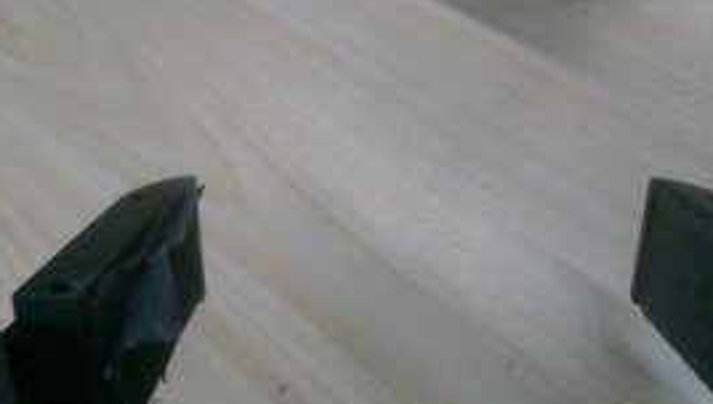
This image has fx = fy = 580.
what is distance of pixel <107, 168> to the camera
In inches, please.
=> 6.1 in
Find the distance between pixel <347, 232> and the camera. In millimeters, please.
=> 134 mm
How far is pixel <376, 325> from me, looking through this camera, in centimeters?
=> 12.4 cm
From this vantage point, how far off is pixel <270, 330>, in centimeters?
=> 12.7 cm
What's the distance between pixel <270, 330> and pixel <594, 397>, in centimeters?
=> 6.6 cm
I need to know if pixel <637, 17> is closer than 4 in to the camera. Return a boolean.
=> false
